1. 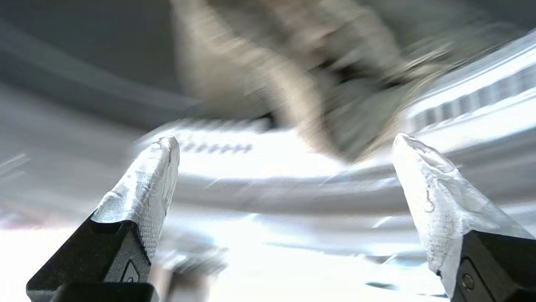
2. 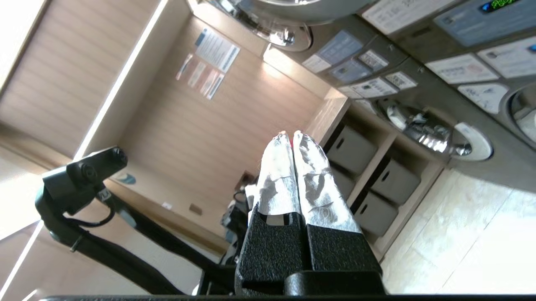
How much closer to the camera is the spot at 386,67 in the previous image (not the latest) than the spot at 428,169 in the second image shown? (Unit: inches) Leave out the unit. 67.7
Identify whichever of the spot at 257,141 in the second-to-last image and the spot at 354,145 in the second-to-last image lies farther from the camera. spot at 257,141 in the second-to-last image
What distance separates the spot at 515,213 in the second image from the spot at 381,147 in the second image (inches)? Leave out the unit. 29.9
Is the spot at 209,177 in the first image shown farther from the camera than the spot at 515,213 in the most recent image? no
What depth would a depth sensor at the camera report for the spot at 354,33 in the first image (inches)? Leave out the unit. 6.7
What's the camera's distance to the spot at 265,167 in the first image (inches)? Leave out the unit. 8.8
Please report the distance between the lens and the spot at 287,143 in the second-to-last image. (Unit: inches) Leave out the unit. 8.6
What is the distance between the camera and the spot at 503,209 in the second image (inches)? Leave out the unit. 53.5
